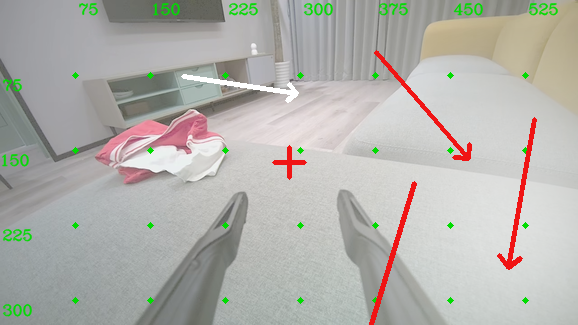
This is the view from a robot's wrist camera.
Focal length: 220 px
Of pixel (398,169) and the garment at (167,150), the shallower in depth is pixel (398,169).
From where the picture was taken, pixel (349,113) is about 1.93 m away.
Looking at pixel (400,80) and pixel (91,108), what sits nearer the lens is pixel (91,108).
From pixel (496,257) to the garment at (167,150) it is 0.47 m.
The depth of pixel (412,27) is 2.76 m.
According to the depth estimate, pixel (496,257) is 0.18 m from the camera.
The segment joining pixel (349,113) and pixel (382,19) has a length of 1.94 m.
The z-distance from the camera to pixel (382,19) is 2.88 m.
